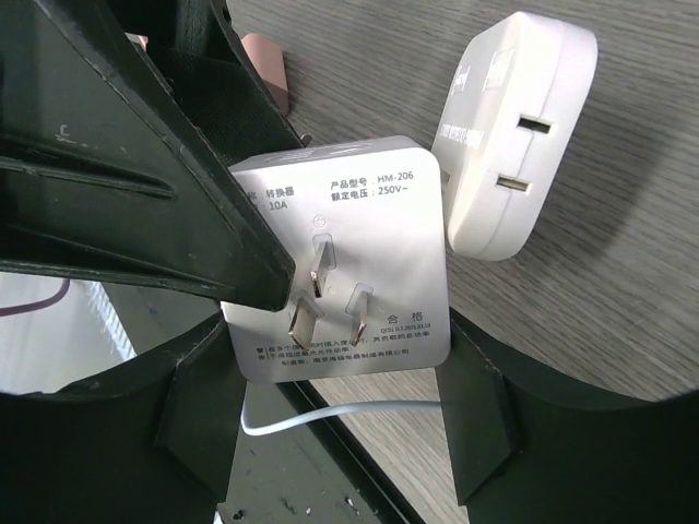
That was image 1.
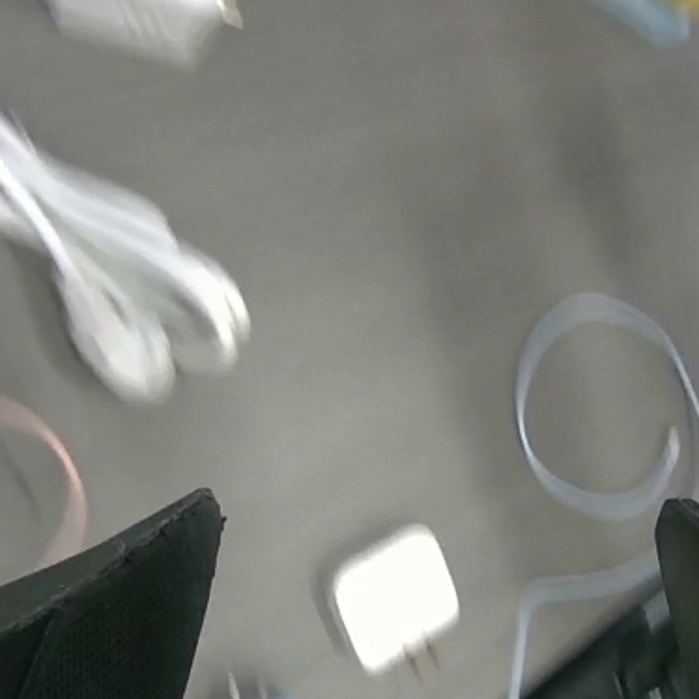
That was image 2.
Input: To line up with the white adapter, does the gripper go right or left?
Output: Left
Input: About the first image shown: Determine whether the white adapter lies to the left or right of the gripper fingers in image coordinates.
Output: Right
